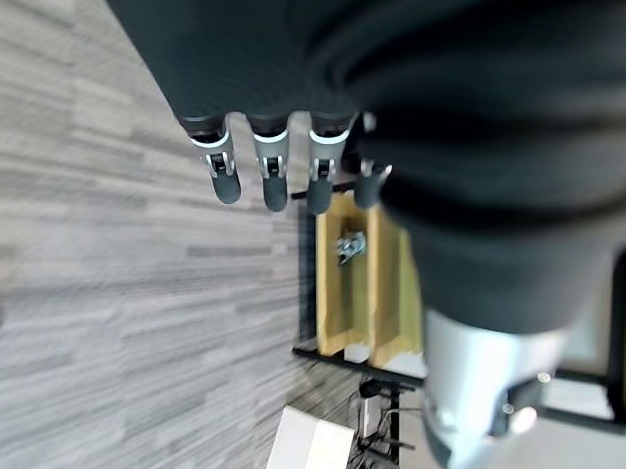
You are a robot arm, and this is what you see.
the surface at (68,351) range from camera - 52.6 centimeters
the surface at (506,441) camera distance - 7.0 centimeters
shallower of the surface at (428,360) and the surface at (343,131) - the surface at (428,360)
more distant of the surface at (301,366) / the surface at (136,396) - the surface at (301,366)
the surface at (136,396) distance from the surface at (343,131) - 70.7 centimeters
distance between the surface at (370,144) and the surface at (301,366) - 108.1 centimeters
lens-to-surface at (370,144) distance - 6.8 centimeters
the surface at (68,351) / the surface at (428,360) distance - 65.4 centimeters
